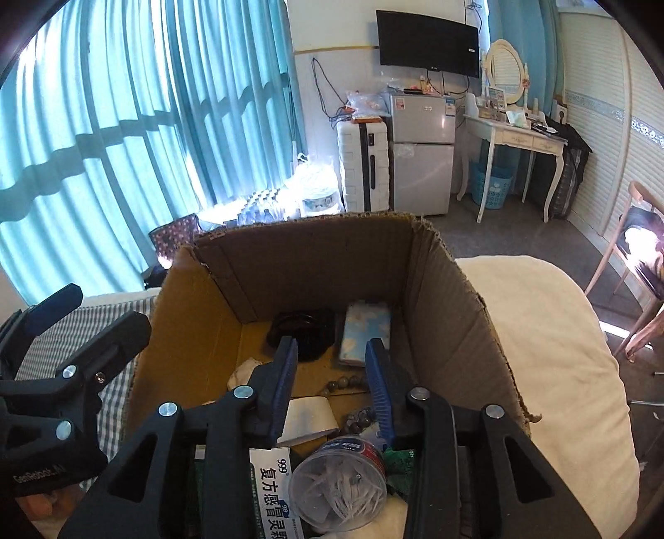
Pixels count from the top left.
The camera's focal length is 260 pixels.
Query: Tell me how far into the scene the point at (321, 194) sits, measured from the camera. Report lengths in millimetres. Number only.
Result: 1481
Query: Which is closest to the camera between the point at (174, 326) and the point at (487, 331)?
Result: point at (487, 331)
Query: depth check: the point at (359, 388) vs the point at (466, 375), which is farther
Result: point at (359, 388)
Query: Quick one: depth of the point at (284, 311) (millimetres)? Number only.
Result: 299
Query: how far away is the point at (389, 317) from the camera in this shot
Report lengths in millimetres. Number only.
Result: 287
